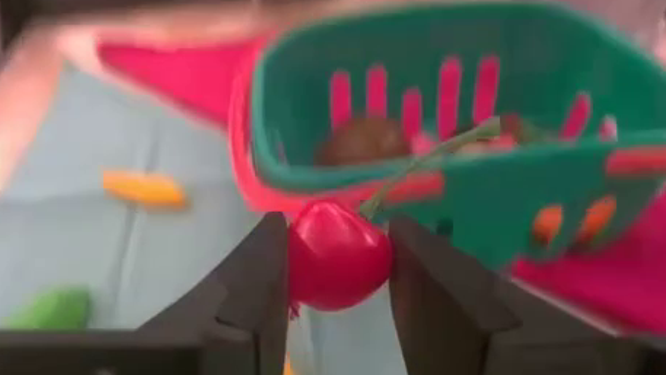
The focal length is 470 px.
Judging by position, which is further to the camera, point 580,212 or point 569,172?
point 580,212

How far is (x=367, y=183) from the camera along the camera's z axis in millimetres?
193

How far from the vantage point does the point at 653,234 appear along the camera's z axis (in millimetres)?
291

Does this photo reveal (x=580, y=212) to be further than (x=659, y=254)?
No

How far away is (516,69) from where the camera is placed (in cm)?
33.8

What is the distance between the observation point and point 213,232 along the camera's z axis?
0.305 meters

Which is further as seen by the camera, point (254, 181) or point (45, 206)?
point (45, 206)

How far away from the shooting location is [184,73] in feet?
1.479

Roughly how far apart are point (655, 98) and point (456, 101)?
0.121m

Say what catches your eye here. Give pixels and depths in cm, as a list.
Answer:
- red cherry (333,260): 9.4 cm

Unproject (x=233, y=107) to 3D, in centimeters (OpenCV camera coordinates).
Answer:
(-5.6, -4.5, 26.3)

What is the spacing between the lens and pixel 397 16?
0.311 meters

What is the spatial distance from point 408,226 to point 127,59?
18.26 inches

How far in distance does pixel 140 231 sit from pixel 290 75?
144 millimetres

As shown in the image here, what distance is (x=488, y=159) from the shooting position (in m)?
0.192

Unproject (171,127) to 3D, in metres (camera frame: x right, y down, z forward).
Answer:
(-0.138, -0.051, 0.390)

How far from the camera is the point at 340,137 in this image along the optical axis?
305mm

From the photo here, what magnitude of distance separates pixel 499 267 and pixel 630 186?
76mm
